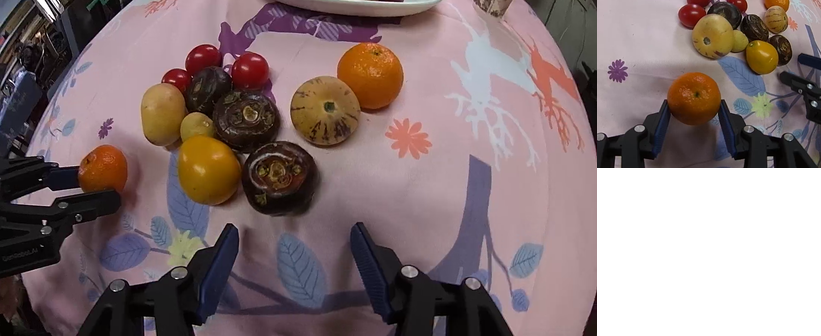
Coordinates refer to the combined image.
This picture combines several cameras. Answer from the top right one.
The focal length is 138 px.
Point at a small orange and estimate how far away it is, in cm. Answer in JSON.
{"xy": [694, 98], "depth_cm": 9.8}
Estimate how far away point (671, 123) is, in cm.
13.0
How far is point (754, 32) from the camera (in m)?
0.150
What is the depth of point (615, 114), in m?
0.123
